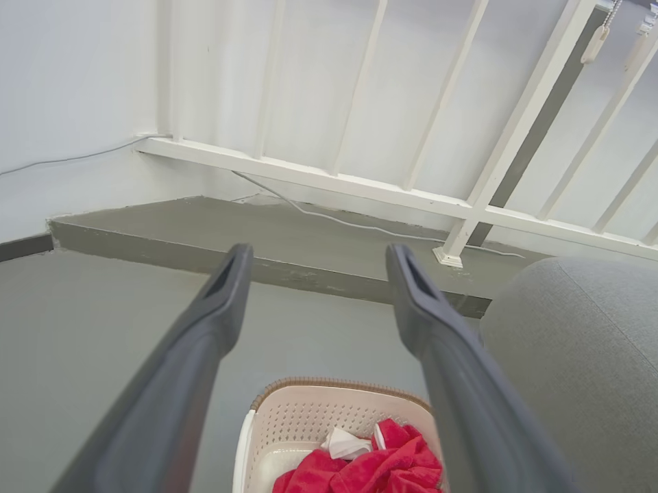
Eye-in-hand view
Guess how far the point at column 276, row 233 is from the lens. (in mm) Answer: 891 mm
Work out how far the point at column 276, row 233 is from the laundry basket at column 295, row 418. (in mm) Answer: 494 mm
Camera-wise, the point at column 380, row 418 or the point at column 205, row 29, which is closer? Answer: The point at column 380, row 418
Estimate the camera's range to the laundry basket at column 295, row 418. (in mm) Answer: 507 mm
